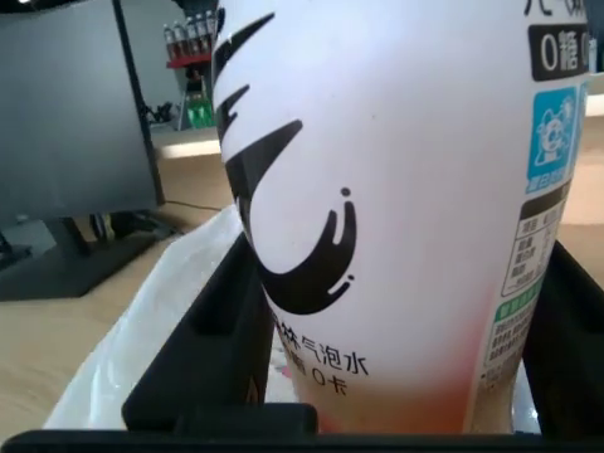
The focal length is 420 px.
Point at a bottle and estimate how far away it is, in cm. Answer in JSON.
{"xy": [399, 200], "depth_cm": 6.2}
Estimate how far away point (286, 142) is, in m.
0.063
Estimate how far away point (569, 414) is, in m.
0.078
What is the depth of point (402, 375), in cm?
7.7
